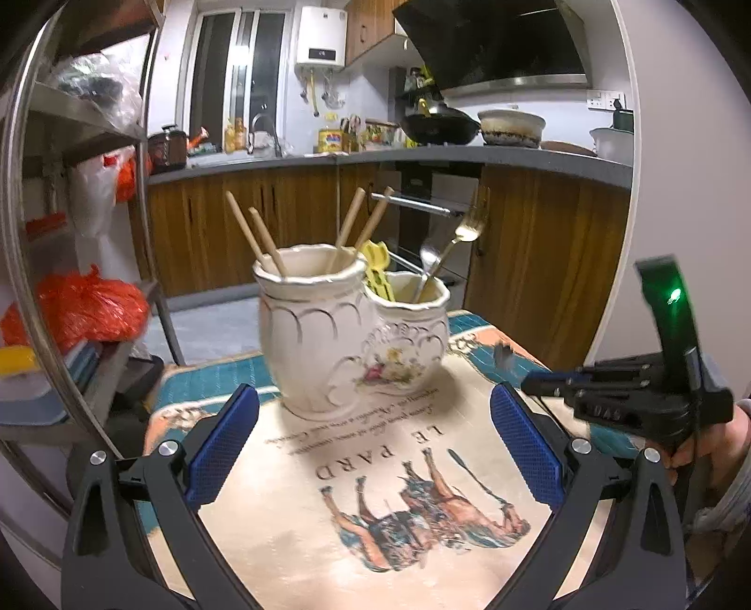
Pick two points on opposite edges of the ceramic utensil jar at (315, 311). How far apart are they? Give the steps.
Real span ≈ 15.1 cm
Edge pixels: (310, 245), (325, 420)
Apparent span = √((325 - 310)² + (420 - 245)²) = 176 px
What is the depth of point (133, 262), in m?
1.136
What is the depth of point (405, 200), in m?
0.906
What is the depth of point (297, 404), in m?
0.228
